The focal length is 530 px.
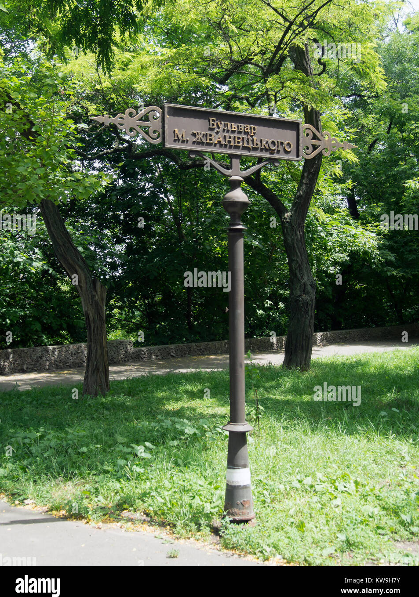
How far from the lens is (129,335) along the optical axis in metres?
19.8

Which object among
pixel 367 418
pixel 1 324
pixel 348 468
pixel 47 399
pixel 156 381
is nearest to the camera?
pixel 348 468

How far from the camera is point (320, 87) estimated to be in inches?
516

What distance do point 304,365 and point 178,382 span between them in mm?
3255

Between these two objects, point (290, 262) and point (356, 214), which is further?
point (356, 214)

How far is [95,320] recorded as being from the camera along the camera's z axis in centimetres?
1026

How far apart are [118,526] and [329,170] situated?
1418 cm

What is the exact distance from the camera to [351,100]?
28.1 metres

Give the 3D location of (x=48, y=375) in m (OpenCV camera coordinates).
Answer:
(-4.15, 1.99, 13.70)

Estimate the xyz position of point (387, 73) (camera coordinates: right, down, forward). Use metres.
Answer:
(8.86, -11.25, 26.68)

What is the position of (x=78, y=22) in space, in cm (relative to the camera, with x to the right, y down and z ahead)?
(-223, -469, 905)

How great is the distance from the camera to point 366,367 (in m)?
13.0

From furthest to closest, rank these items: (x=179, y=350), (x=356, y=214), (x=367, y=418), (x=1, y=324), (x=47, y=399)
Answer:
(x=356, y=214) → (x=179, y=350) → (x=1, y=324) → (x=47, y=399) → (x=367, y=418)

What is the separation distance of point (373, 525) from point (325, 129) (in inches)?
393

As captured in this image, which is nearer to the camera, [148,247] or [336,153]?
[336,153]

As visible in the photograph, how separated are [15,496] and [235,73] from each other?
11475mm

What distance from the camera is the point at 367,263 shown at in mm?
24515

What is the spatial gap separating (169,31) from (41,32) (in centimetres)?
599

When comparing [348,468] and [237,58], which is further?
[237,58]

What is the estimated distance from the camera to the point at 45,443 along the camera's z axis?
669 cm

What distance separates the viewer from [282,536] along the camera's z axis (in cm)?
435

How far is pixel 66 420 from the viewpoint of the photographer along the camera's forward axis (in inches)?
323

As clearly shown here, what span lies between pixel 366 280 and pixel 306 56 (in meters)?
14.0
